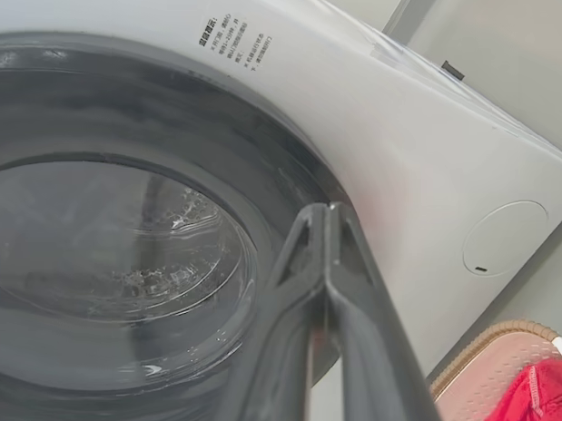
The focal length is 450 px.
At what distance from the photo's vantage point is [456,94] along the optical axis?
1.175ft

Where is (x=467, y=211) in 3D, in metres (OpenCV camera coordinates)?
(0.183, 0.002, 0.421)

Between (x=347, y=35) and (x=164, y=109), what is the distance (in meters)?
0.142

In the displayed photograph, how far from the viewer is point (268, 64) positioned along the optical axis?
0.321 m

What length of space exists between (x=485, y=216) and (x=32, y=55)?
0.398 metres

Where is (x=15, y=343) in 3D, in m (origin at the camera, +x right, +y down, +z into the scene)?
(-0.261, 0.131, 0.485)

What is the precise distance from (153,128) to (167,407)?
0.357m

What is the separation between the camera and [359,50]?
12.73 inches

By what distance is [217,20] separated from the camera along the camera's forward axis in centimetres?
30.4

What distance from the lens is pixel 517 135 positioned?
379mm

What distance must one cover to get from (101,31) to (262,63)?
10.7 centimetres

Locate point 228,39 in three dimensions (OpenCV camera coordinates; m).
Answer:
(-0.037, -0.120, 0.311)

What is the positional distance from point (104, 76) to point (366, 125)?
7.64 inches

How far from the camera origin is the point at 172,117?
31.9cm

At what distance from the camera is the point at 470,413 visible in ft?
1.488

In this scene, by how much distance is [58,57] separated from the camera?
0.937 feet

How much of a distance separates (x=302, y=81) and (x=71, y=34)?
15.6 cm

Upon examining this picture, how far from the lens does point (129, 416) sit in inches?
21.53
